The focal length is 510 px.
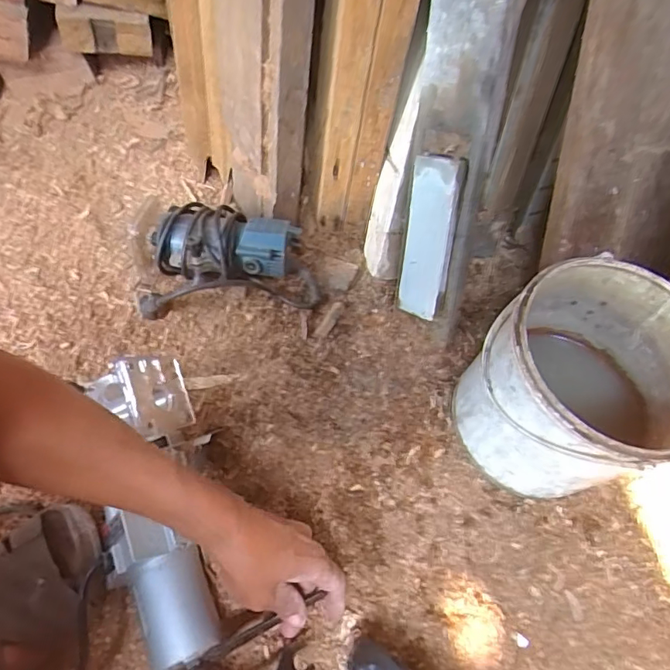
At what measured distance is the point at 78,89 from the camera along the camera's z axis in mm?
865

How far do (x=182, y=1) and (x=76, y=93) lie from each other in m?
0.38

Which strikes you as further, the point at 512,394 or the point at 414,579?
the point at 414,579

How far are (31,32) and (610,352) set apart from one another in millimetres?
956

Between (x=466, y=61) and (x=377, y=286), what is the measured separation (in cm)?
28.2

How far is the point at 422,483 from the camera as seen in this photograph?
0.53 metres

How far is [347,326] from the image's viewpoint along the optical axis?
2.096 ft

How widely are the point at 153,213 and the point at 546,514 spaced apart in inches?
22.34

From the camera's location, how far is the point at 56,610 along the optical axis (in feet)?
1.49

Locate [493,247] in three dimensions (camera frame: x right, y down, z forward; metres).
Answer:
(0.225, -0.125, 0.720)

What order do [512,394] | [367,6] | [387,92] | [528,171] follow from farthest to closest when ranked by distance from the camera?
[528,171], [387,92], [367,6], [512,394]

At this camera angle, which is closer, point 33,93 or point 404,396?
point 404,396

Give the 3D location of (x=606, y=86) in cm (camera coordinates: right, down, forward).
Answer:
(26.8, -24.5, 49.9)

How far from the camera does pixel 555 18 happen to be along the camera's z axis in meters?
0.59

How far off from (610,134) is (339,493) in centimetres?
46.9

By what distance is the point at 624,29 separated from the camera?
47.7 cm

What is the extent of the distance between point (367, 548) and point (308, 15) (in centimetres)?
52.0

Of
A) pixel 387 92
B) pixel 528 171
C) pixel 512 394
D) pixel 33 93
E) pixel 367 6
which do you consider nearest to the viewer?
pixel 512 394

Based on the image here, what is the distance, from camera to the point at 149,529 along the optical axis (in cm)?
46.4

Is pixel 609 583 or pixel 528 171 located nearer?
pixel 609 583

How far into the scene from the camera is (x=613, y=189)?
1.835ft

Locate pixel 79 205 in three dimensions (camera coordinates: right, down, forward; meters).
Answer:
(-0.381, -0.193, 0.753)

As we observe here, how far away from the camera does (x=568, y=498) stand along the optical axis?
1.710ft
